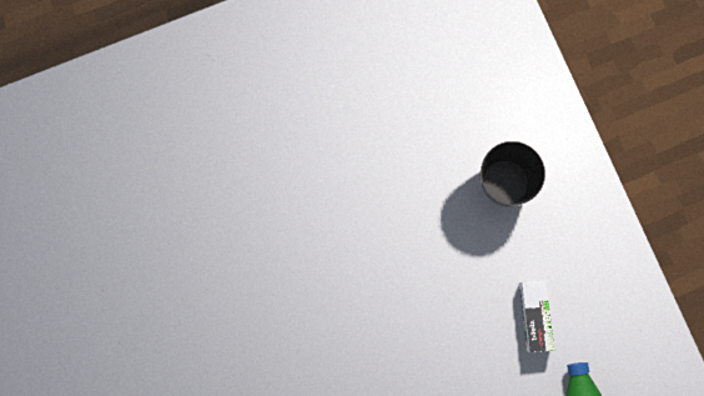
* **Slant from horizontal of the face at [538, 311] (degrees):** 0
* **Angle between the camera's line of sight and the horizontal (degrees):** 82
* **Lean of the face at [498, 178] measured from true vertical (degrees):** 90
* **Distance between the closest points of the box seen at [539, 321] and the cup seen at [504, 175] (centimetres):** 10.7
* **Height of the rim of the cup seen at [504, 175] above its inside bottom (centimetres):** 10.8
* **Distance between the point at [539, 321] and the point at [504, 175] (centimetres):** 21.7
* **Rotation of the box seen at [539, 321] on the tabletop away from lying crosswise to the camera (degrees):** 85
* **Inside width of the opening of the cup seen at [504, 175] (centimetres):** 8.6
